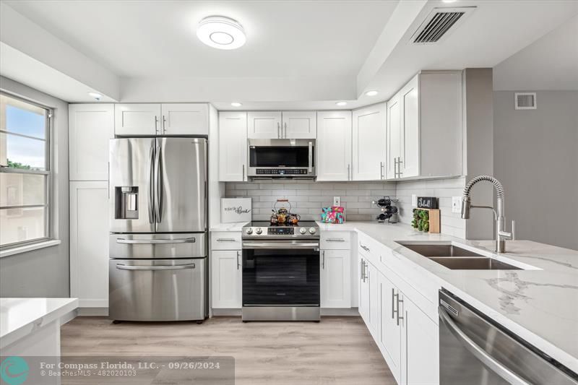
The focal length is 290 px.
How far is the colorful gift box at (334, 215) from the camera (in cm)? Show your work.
Endpoints: (320, 215), (345, 215)
True size: about 28.3 cm
Size in the image = 345 - 320 = 25 px
Distance = focal length * true size / size in the image = 290 * 28.3 / 25 = 328.3 cm
